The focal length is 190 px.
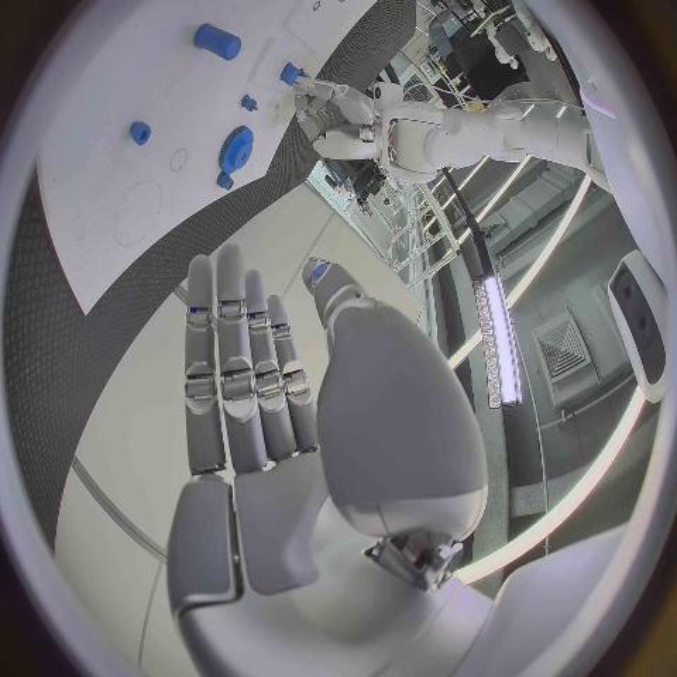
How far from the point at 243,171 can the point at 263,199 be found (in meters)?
0.216

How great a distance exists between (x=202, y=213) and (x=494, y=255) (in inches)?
167.92

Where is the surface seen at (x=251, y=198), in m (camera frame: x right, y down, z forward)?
(-0.199, -0.280, 0.400)

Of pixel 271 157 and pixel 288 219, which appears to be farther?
pixel 288 219

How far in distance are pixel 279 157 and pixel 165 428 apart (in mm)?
1078

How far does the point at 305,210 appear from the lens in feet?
4.119

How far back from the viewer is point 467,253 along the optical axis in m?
2.677

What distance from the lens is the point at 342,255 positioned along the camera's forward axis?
1.391 m

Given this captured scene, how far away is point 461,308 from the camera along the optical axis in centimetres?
258.8

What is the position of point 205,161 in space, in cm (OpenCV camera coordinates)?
(-16.5, -18.5, 17.4)

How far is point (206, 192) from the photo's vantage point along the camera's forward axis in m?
0.223

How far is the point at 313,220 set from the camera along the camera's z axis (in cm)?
131.5

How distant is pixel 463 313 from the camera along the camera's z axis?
2534 millimetres

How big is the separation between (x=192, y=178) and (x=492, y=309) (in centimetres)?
81.9

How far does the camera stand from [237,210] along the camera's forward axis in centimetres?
38.2

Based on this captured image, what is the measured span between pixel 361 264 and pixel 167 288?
131.0 centimetres

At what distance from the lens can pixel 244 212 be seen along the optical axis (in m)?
0.425

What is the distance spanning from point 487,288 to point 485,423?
1.966m

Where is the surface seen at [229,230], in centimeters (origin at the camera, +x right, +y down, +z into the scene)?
(-25.7, -21.7, 40.7)
